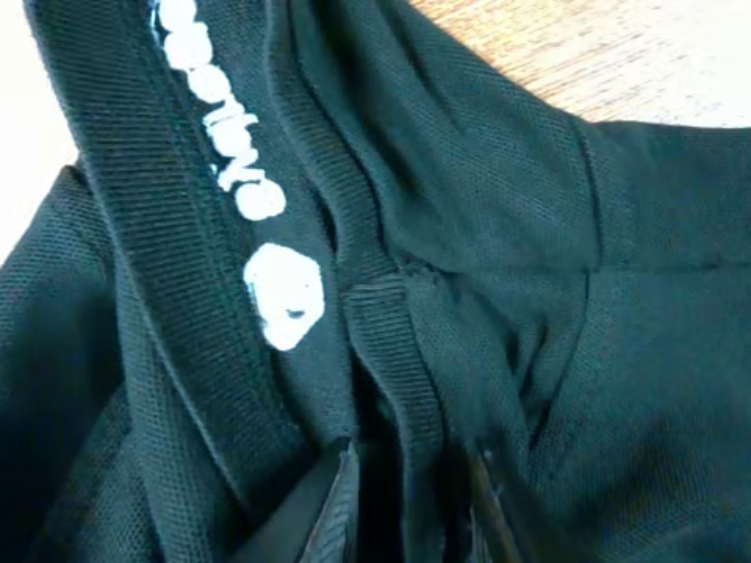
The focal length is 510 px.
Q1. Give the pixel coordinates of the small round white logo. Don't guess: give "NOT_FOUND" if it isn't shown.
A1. <285, 297>

